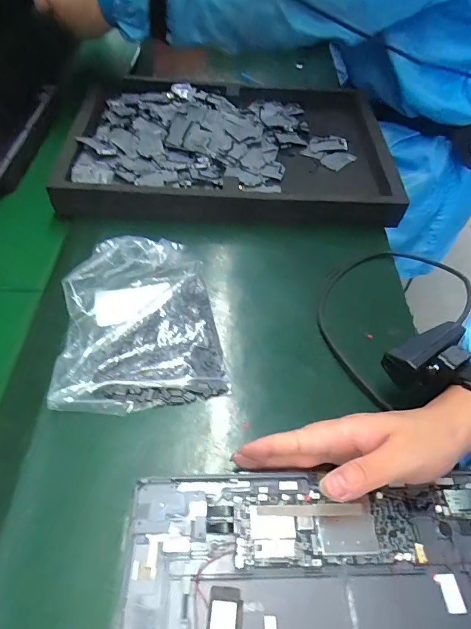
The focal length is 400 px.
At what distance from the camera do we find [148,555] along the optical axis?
25.7cm

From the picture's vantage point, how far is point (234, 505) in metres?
0.278

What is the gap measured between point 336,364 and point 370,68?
1.522 ft

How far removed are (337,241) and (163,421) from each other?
28.9cm

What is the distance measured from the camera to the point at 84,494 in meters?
0.301

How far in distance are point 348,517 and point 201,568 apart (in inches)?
4.09

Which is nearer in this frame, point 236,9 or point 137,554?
point 137,554

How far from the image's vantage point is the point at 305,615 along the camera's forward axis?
0.785 feet

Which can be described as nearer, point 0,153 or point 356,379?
point 356,379

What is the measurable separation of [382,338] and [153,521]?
0.882 ft

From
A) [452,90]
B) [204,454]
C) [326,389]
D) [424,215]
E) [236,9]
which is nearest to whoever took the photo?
[204,454]

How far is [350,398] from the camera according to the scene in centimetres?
36.7

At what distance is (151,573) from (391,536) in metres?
0.160

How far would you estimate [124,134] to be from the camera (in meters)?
0.526

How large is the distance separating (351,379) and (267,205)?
224mm

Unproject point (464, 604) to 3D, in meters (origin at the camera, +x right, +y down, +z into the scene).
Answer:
(0.141, 0.178, 0.244)

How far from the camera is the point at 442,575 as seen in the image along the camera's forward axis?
25.5 cm

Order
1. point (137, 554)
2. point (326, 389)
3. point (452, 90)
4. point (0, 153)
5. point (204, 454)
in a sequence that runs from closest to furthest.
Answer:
point (137, 554) < point (204, 454) < point (326, 389) < point (0, 153) < point (452, 90)

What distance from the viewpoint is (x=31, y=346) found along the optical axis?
0.377 meters

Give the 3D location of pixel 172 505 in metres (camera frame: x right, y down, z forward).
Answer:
(-0.044, 0.133, 0.275)

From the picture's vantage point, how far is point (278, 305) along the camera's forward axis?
0.422 metres

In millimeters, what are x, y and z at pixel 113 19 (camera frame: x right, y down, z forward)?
(-147, -355, 479)
